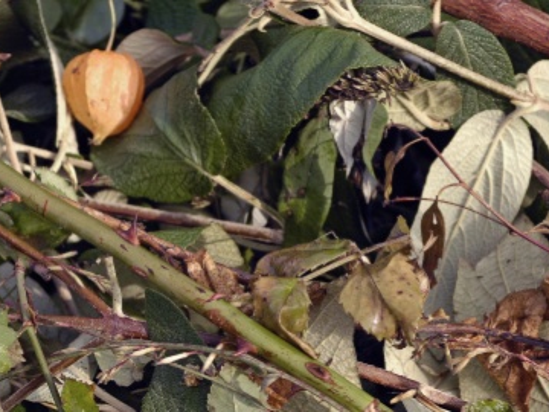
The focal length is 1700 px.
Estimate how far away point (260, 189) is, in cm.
90.9
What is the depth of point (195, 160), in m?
0.88
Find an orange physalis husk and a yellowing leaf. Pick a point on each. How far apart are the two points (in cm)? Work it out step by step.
Orange physalis husk: at (104, 92), depth ≈ 88.1 cm
Yellowing leaf: at (491, 180), depth ≈ 86.9 cm
Gap across the image ≈ 20.5 cm
Depth gap = 88.1 - 86.9 = 1.2 cm
Distance = √(gap across the image² + depth gap²) = √(20.5² + 1.2²) = 20.5 cm
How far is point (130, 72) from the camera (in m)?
0.89
